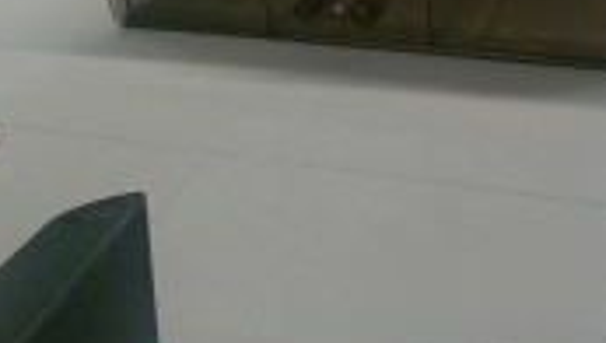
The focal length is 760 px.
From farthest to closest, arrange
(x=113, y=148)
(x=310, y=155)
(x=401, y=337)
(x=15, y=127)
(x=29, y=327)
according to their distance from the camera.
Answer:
(x=15, y=127) > (x=113, y=148) > (x=310, y=155) > (x=401, y=337) > (x=29, y=327)

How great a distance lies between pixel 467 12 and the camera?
283 millimetres

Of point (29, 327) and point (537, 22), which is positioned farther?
point (537, 22)

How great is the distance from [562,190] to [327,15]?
12.9 centimetres

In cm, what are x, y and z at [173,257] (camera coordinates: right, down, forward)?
(-3.8, 2.6, 23.0)

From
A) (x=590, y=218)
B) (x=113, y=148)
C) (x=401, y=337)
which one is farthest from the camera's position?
(x=113, y=148)

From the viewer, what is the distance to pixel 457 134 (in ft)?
0.842

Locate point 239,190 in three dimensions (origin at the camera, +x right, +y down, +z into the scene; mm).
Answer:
(-20, 6, 251)

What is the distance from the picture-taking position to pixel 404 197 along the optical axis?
23.4cm

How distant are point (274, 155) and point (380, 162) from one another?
37mm

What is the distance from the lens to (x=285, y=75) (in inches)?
12.08

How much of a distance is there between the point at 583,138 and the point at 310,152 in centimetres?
9.1

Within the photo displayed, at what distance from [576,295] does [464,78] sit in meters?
0.115

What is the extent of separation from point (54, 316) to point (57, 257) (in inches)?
0.44

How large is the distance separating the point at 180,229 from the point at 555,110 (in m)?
0.132

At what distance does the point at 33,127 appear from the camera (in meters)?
0.305

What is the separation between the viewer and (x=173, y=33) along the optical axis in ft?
1.161

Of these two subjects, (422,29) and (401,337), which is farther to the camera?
(422,29)

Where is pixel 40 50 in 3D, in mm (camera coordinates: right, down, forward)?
(-120, -55, 363)

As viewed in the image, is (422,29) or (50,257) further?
(422,29)

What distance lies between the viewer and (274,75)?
1.011ft

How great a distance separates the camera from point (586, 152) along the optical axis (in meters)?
0.237

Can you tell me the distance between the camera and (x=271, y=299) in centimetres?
20.9
